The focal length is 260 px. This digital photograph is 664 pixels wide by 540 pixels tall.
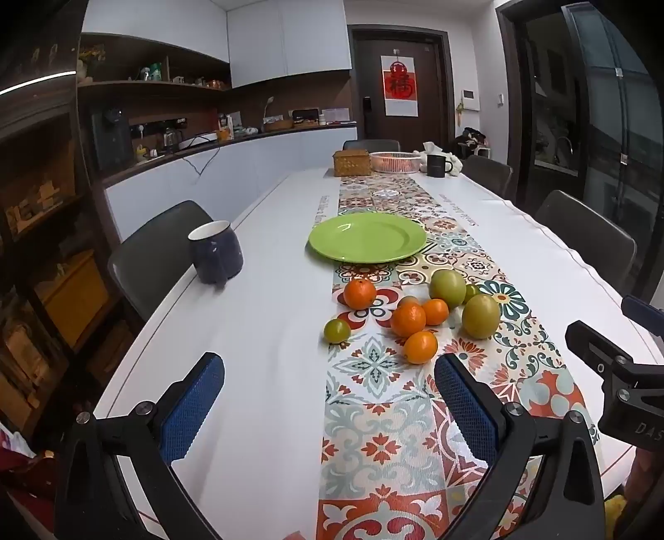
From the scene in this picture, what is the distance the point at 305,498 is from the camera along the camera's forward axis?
145mm

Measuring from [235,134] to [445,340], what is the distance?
231.5 centimetres

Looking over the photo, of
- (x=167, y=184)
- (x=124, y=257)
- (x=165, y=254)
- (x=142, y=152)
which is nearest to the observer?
(x=124, y=257)

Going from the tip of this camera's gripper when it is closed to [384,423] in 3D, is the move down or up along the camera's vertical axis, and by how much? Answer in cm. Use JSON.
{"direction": "down", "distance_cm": 8.8}

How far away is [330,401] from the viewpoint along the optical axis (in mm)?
221

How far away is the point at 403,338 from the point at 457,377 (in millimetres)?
197

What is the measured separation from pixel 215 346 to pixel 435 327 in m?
0.270

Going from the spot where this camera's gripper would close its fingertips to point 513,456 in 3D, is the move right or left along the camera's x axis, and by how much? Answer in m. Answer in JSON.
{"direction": "right", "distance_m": 0.049}

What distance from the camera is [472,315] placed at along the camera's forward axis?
0.813ft

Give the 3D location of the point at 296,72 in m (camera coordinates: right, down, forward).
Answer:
(-0.264, -1.683, 1.518)

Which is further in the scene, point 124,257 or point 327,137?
point 327,137

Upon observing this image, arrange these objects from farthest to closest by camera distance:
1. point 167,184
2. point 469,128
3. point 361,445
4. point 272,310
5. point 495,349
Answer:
point 469,128 > point 167,184 > point 272,310 > point 495,349 > point 361,445

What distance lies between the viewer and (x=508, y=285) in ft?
1.096

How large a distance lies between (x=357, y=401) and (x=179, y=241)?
0.523m

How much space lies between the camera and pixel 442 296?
0.286 metres

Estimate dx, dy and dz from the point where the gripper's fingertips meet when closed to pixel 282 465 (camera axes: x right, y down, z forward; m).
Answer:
(-0.038, 0.117, 0.040)

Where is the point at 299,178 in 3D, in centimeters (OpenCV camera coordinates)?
(-13.3, -46.5, 107.6)

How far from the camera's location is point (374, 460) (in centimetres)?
16.9

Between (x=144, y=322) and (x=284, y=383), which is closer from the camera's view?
(x=284, y=383)

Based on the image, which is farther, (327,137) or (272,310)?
(327,137)

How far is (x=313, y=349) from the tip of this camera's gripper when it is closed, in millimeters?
153

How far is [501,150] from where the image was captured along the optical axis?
158.9 centimetres

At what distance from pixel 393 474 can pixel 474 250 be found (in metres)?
0.413

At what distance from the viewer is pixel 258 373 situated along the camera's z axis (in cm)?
25.4

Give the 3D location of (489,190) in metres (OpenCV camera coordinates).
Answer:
(0.643, -0.370, 0.828)

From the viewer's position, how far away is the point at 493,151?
1.720m

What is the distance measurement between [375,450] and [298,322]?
0.183m
